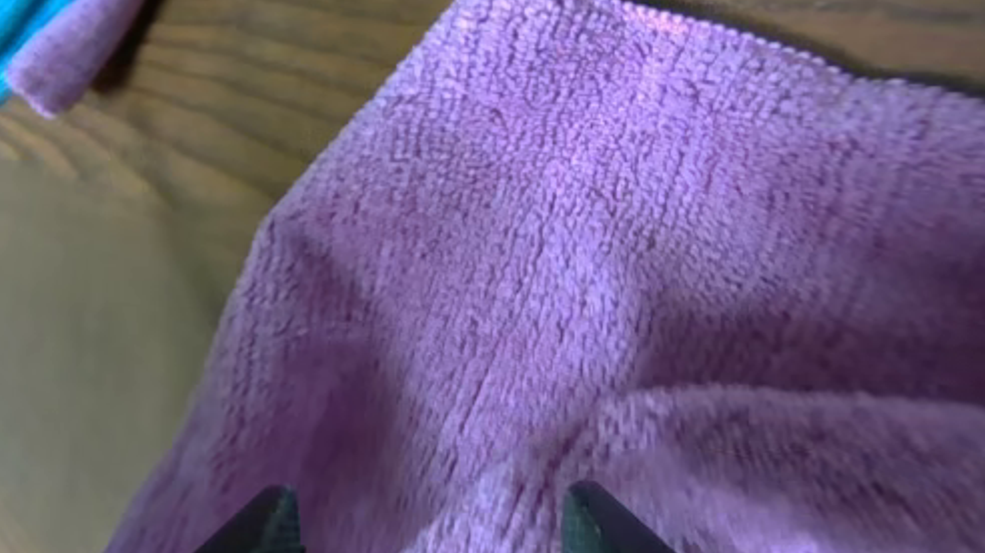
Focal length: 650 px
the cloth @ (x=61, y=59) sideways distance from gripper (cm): 13.9 left
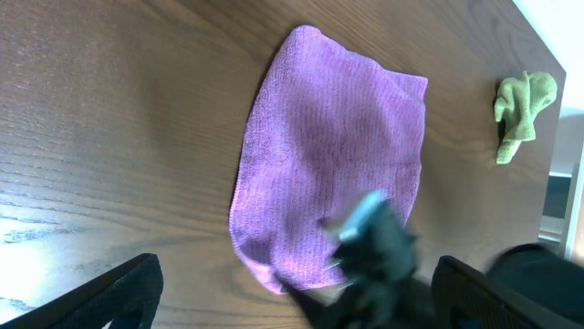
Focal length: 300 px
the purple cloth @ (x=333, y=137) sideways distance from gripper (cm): 4.9 right
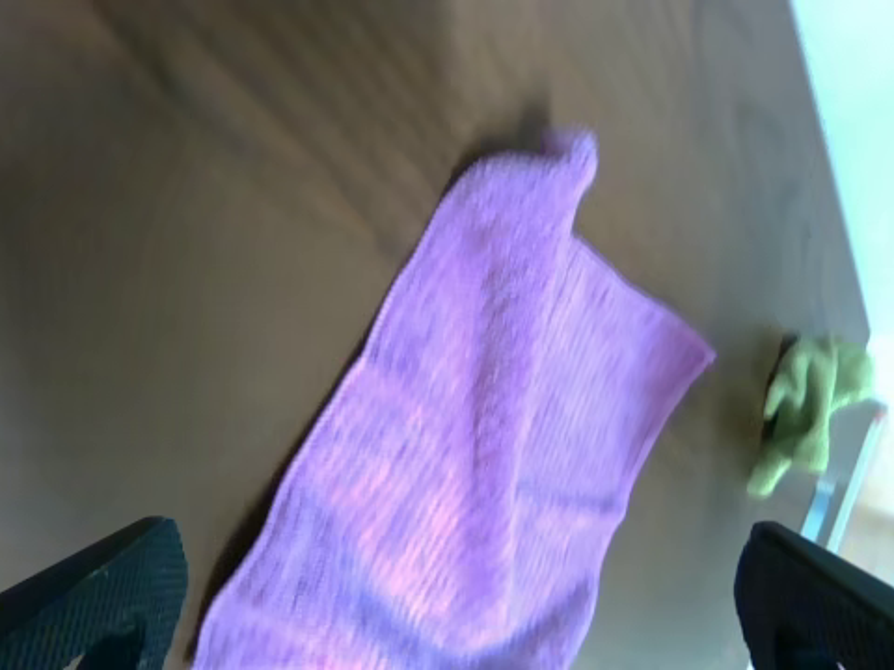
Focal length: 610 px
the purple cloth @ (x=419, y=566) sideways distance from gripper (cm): 1.7 left
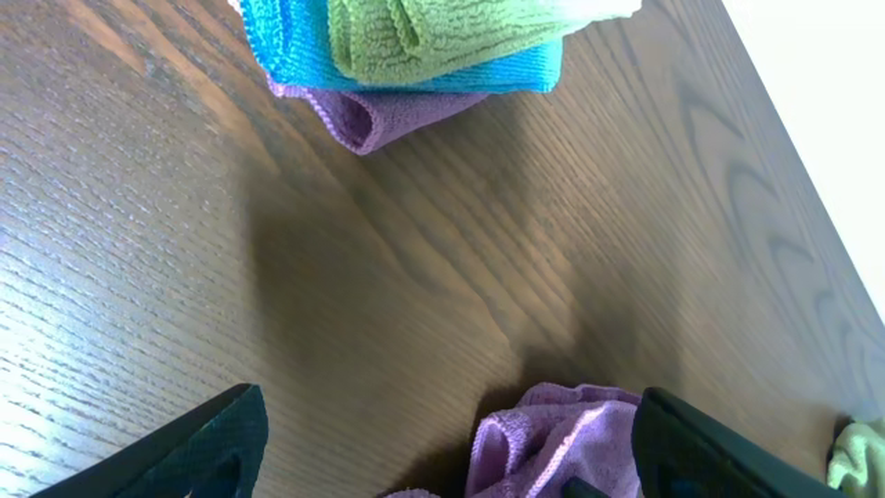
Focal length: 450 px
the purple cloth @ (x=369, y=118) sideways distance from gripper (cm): 3.2 left
